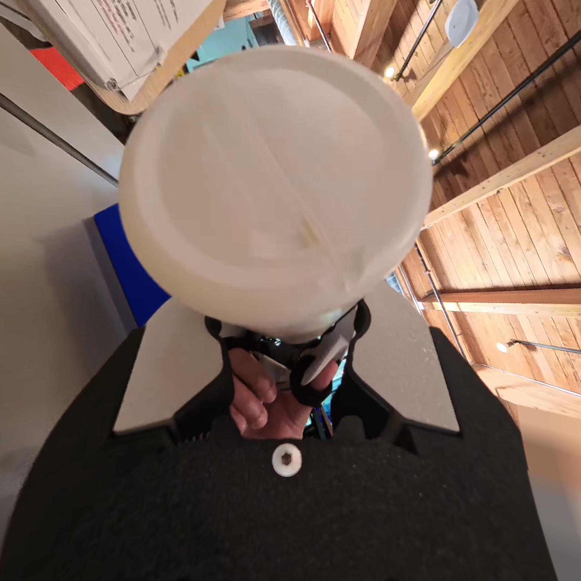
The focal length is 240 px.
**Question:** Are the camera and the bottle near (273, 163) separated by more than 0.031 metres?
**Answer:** Yes.

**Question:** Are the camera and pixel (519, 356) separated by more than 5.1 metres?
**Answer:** No.

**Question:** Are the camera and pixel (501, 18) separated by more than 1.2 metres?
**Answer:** Yes.

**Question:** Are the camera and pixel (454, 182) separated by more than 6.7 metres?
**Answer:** No.

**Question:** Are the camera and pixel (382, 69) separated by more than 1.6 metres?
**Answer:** Yes.

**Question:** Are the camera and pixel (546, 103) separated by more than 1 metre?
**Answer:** Yes.

